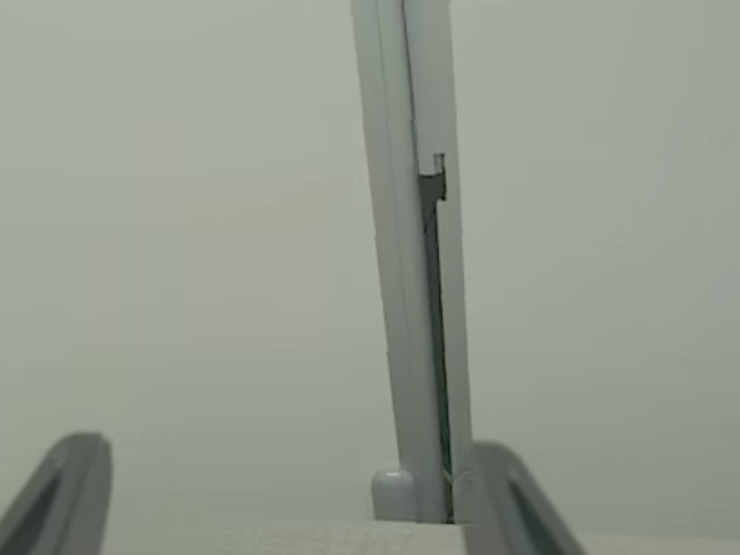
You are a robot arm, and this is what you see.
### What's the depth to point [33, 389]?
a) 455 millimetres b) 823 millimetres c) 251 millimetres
b)

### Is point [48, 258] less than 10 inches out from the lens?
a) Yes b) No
b)

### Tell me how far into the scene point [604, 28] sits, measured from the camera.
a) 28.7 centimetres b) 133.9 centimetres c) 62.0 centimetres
c)

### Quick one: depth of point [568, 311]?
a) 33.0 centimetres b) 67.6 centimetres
b)

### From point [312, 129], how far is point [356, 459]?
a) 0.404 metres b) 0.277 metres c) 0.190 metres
b)

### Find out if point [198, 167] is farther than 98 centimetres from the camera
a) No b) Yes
a)

